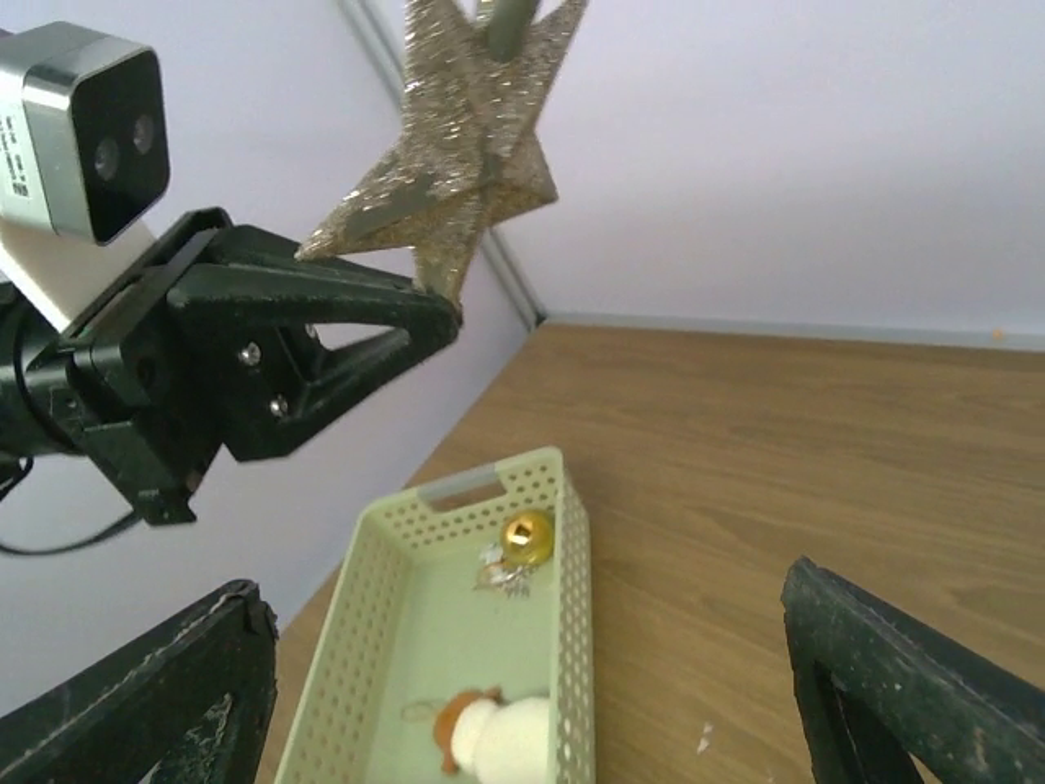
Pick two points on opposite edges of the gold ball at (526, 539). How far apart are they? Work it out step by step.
True size ≈ 4.6 cm
Opposite edges: (526, 512), (526, 565)
Size in pixels = 565 − 512 = 53 px
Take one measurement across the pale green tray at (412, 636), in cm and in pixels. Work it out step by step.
True size ≈ 21.4 cm
Opposite edges: (329, 615), (590, 615)
Size in pixels = 590 − 329 = 261 px
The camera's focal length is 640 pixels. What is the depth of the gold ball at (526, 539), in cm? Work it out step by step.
Distance = focal length × true size / size in pixels = 640 × 4.6 / 53 = 55.5 cm
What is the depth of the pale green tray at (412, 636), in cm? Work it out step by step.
Distance = focal length × true size / size in pixels = 640 × 21.4 / 261 = 52.5 cm
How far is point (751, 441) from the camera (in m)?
0.556
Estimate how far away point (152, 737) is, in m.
0.067
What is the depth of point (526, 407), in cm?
74.8
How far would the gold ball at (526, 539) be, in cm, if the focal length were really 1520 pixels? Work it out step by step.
Distance = focal length × true size / size in pixels = 1520 × 4.6 / 53 = 131.9 cm
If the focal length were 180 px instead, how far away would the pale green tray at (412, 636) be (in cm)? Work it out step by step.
Distance = focal length × true size / size in pixels = 180 × 21.4 / 261 = 14.8 cm
